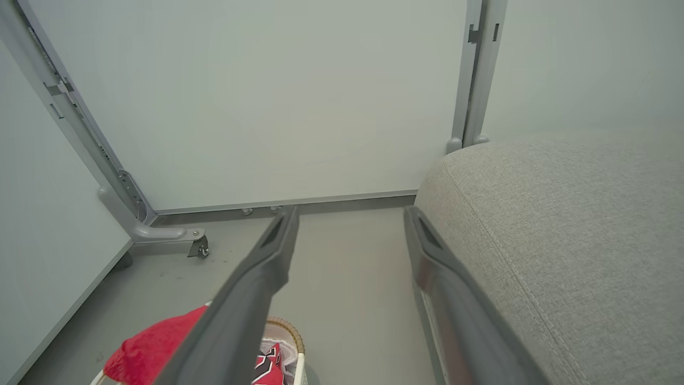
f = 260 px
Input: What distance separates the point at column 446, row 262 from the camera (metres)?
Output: approx. 0.080 metres
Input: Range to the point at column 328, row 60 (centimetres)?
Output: approx. 60.6 centimetres
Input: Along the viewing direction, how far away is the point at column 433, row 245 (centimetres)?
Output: approx. 8.8 centimetres
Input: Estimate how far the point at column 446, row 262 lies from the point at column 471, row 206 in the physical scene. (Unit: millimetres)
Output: approx. 291 millimetres
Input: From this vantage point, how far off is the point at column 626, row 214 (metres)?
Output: approx. 0.247 metres
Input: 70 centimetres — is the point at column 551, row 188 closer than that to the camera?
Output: yes
